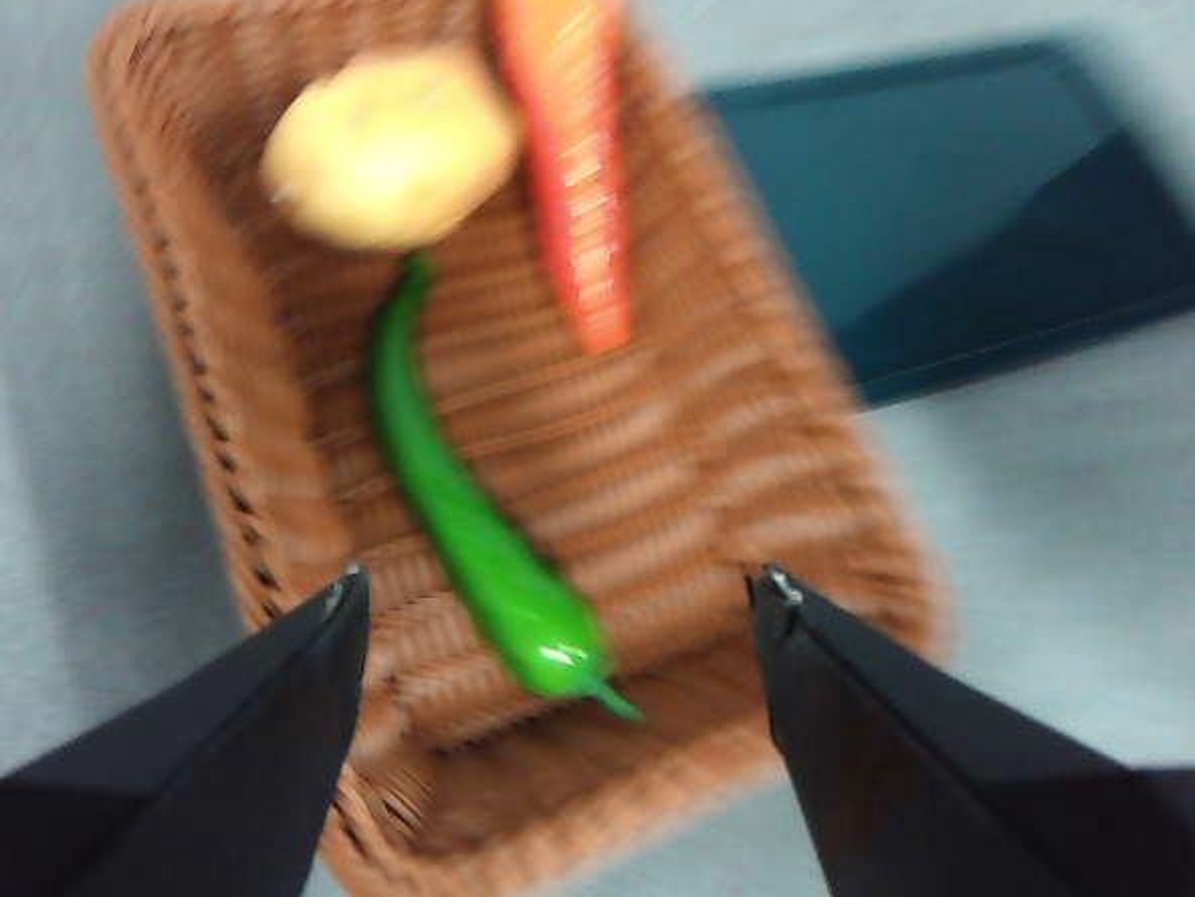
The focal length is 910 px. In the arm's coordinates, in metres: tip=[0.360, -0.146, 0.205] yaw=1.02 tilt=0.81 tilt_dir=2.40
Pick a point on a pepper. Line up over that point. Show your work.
Pepper: pixel (546, 635)
Where the gripper would land: (456, 731)
Error right in the picture ≈ 0.023 m
Error up in the picture ≈ 0.024 m
Picture right, in the arm's axes = (cos(yaw), sin(yaw)) = (cos(1.02), sin(1.02)) = (0.523, 0.852)
Picture up, in the arm's axes = (-sin(yaw), cos(yaw)) = (-0.852, 0.523)
Move = error right * picture right + error up * picture up = 0.023 * (0.523, 0.852) + 0.024 * (-0.852, 0.523) = (-0.008, 0.032) m
New position = tip + move = (0.360, -0.146) + (-0.008, 0.032) = (0.352, -0.114) m
Length of the move = sqrt((-0.008)^2 + 0.032^2) = 0.033 m
Already lined up (within 0.02 m)? 0.033 >= 0.02, so no
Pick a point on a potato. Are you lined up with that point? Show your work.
Potato: pixel (398, 144)
Where the gripper would land: (456, 731)
Error right in the picture ≈ -0.031 m
Error up in the picture ≈ 0.175 m
Picture right, in the arm's axes = (cos(yaw), sin(yaw)) = (cos(1.02), sin(1.02)) = (0.523, 0.852)
Picture up, in the arm's axes = (-sin(yaw), cos(yaw)) = (-0.852, 0.523)
Move = error right * picture right + error up * picture up = -0.031 * (0.523, 0.852) + 0.175 * (-0.852, 0.523) = (-0.165, 0.065) m
New position = tip + move = (0.360, -0.146) + (-0.165, 0.065) = (0.195, -0.081) m
Length of the move = sqrt((-0.165)^2 + 0.065^2) = 0.177 m
Lined up (within 0.02 m)? 0.177 >= 0.02, so no
